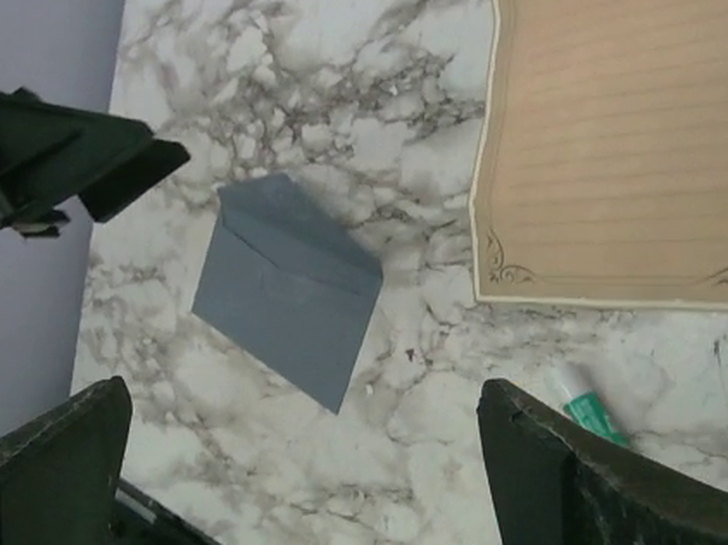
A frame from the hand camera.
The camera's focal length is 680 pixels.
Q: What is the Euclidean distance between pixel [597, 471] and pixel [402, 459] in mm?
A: 393 mm
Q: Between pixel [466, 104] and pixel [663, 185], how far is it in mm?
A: 147 mm
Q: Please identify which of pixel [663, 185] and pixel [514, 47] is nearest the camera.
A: pixel [663, 185]
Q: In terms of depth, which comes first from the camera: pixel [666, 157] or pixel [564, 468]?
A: pixel [564, 468]
